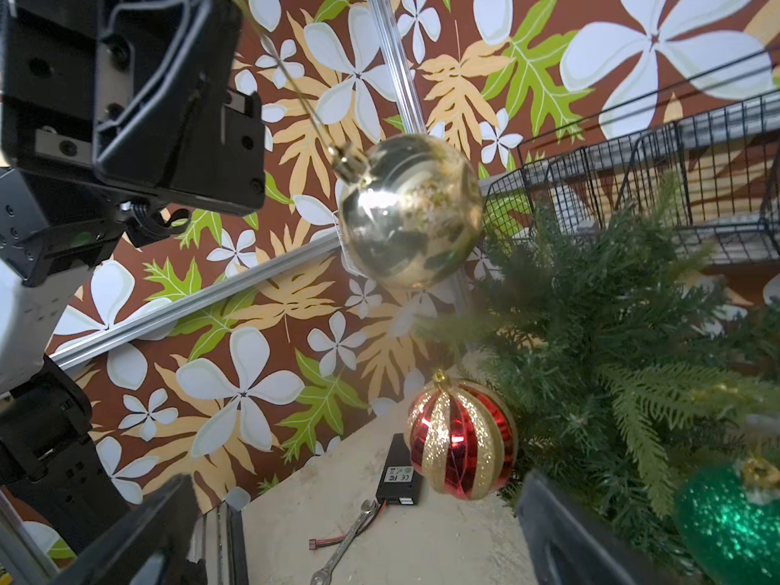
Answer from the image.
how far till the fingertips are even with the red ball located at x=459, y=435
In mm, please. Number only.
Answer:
92
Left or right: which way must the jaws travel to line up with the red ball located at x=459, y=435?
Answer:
right
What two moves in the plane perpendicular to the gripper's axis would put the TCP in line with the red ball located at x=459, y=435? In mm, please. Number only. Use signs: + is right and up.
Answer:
(64, -76)
